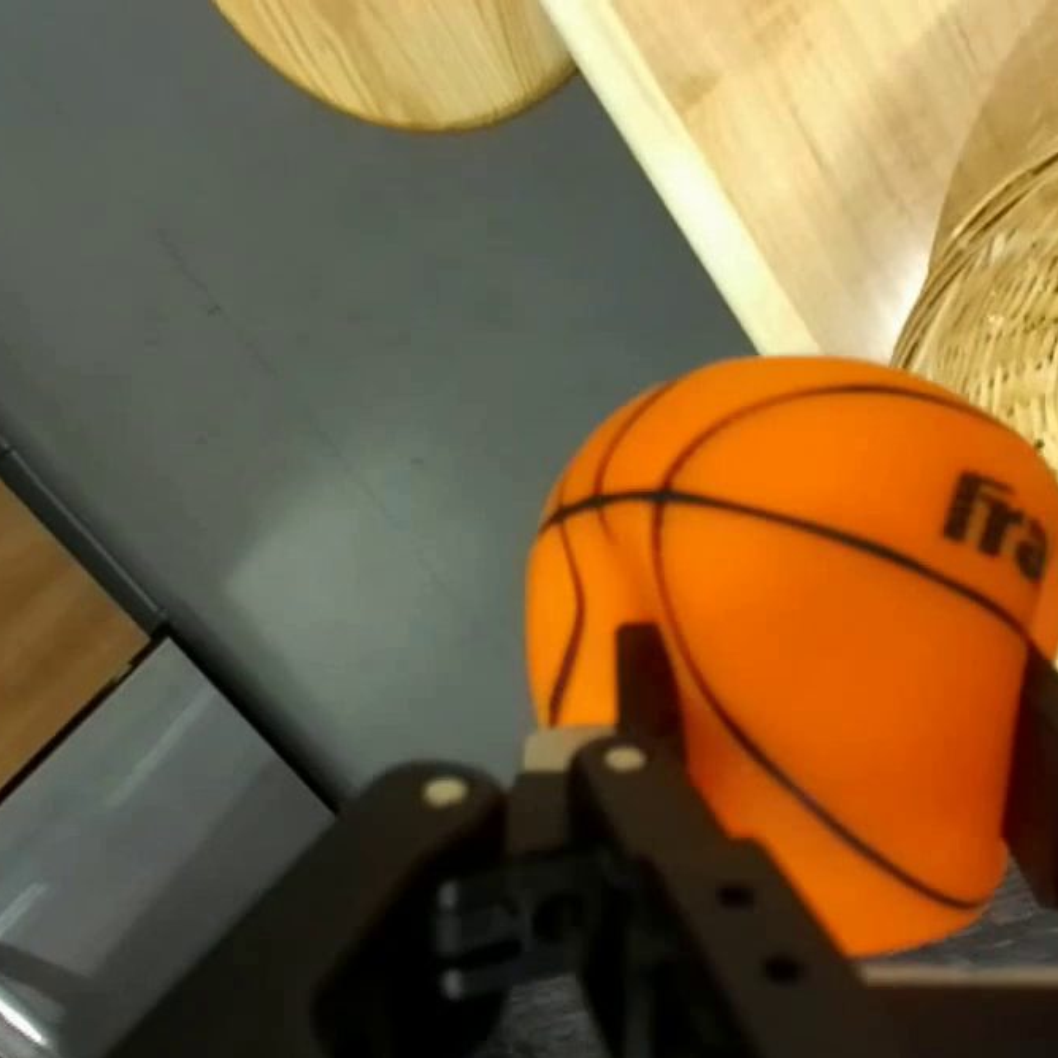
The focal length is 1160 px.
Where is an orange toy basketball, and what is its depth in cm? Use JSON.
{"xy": [800, 513], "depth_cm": 15.4}
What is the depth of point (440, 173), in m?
1.558
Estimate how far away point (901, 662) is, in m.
0.150
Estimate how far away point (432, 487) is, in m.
1.929
